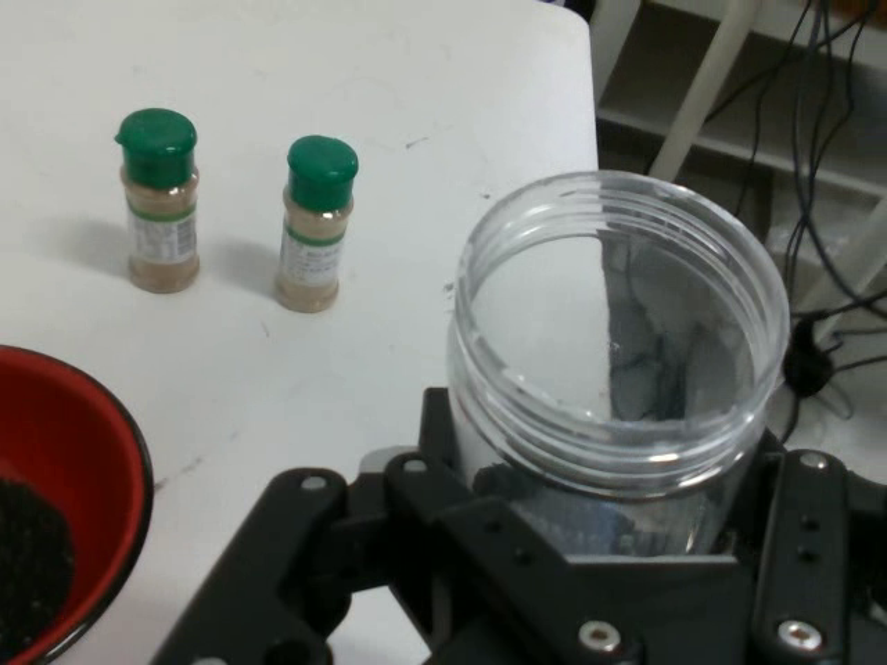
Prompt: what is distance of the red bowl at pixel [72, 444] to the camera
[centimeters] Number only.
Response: 36.8

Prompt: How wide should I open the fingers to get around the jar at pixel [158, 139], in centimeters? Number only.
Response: 3.3

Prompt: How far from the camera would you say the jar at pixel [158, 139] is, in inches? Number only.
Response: 15.9

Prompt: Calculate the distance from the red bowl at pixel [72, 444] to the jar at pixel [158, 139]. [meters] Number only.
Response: 0.148

